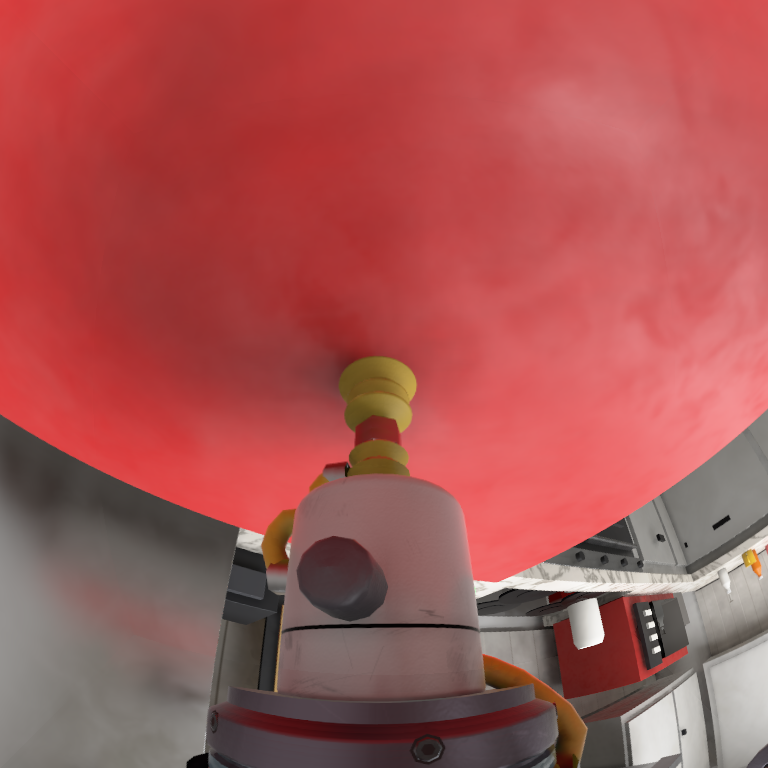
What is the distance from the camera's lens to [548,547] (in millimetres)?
220

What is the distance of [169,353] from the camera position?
0.109 meters

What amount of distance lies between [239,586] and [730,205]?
2.817 ft

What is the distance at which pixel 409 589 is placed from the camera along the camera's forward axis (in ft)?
0.178

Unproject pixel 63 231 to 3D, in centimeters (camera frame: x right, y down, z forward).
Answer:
(-9.8, -4.6, 7.6)

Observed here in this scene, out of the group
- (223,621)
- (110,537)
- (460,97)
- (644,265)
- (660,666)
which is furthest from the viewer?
(660,666)

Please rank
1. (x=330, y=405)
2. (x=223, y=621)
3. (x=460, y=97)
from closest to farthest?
(x=460, y=97)
(x=330, y=405)
(x=223, y=621)

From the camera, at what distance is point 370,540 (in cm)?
6.0

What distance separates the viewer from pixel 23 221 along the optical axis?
0.231 ft

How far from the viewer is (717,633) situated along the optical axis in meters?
1.579

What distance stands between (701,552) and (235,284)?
2920 mm

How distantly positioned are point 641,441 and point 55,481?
0.689 meters

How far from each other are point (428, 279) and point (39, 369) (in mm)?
165

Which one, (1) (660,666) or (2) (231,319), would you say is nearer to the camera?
(2) (231,319)

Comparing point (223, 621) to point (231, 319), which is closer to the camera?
point (231, 319)

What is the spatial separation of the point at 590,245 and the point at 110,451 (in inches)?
8.50

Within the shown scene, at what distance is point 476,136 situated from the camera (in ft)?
0.223

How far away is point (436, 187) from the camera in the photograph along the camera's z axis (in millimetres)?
77

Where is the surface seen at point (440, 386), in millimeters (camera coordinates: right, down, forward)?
(18, 1, 119)

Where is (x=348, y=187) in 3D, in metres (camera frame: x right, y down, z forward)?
(-0.008, -0.045, 0.077)

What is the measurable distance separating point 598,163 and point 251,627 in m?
1.411

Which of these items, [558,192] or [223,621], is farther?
[223,621]

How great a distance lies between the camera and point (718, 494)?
1.718 meters
